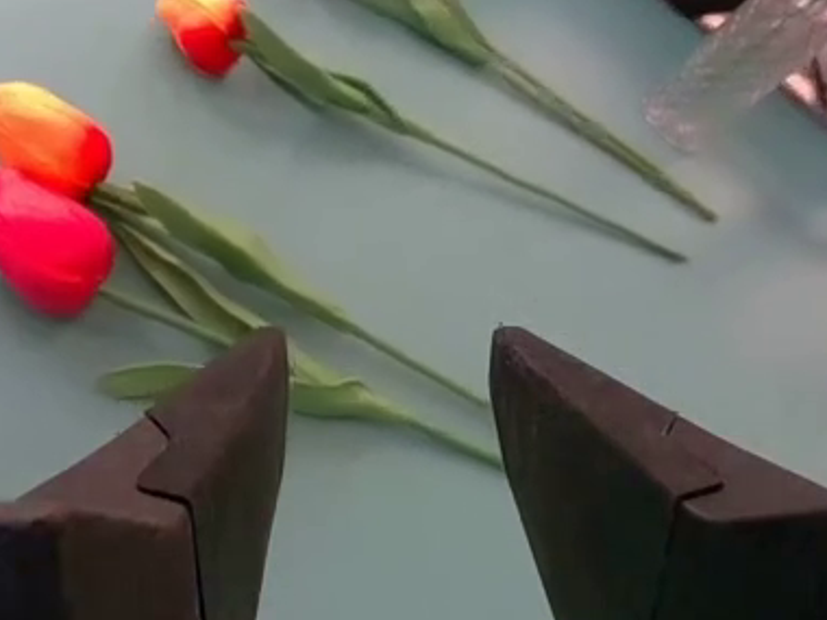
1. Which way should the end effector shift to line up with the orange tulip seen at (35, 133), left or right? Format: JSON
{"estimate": "left"}
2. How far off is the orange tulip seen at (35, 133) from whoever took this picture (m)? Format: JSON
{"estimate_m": 0.219}
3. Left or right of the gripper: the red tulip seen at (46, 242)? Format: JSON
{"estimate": "left"}
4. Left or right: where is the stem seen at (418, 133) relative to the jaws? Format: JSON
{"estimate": "right"}
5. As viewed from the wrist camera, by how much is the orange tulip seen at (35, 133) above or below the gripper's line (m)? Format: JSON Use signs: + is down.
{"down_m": -0.012}
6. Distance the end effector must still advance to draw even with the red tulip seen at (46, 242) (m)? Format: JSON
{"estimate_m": 0.095}
